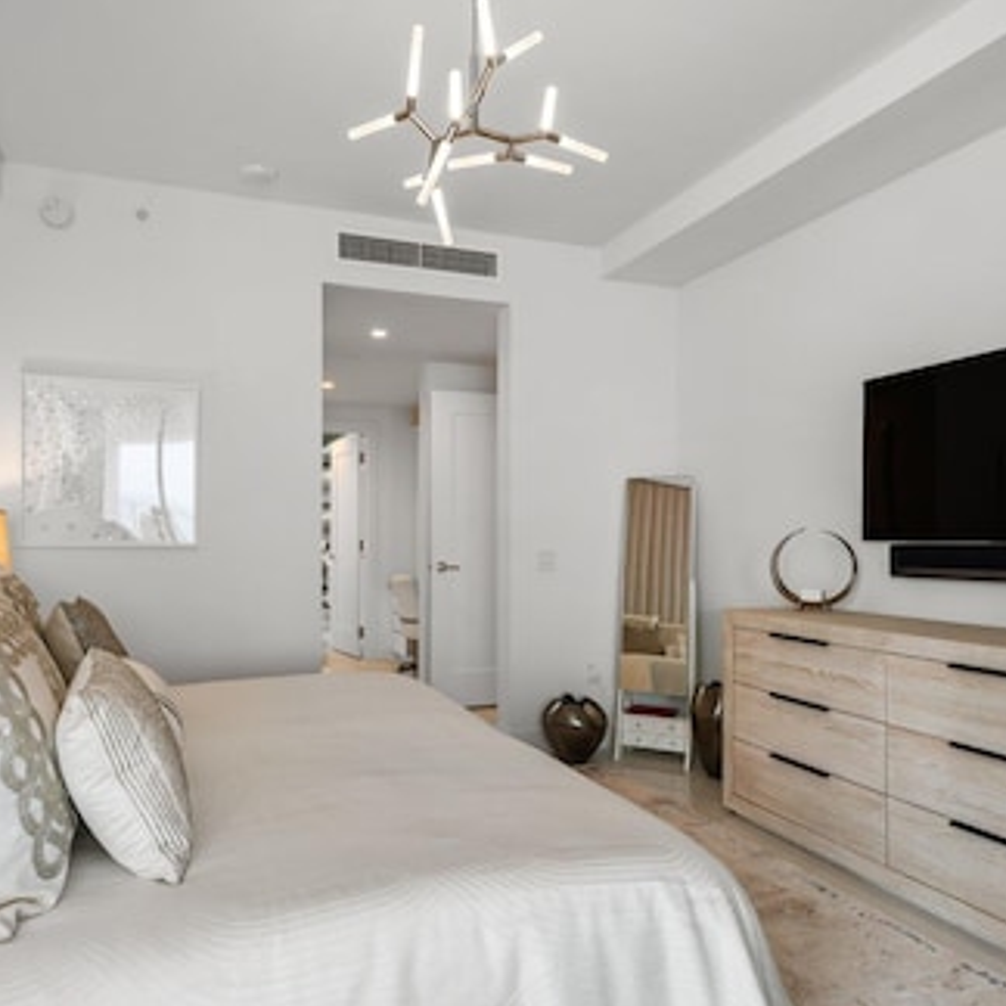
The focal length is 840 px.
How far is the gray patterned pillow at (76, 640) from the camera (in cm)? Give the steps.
Edges: (48, 611), (128, 654)
Physical span: about 23.9 cm
Span in pixels = sqrt((128 - 48)^2 + (654 - 611)^2) = 91 px
Depth = focal length * physical span / span in pixels = 840 * 23.9 / 91 = 220.6 cm
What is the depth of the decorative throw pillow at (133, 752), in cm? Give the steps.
Edges: (109, 651), (136, 875)
Physical span: about 33.0 cm
Span in pixels = sqrt((136 - 109)^2 + (875 - 651)^2) = 226 px
Depth = focal length * physical span / span in pixels = 840 * 33.0 / 226 = 122.7 cm
